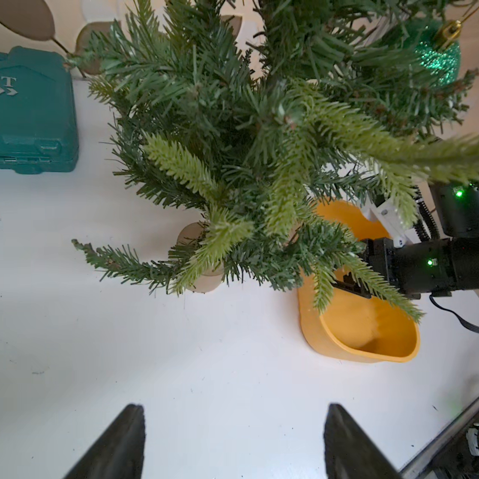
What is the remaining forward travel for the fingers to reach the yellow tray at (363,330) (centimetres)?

28.7

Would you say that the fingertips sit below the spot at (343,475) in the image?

no

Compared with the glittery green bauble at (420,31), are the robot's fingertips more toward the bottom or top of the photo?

bottom

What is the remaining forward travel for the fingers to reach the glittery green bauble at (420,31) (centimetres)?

12.8

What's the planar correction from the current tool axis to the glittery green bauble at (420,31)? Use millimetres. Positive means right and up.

(100, 120)

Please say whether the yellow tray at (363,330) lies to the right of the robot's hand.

yes

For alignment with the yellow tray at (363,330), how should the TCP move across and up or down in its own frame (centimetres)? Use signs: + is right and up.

(19.9, -21.0)

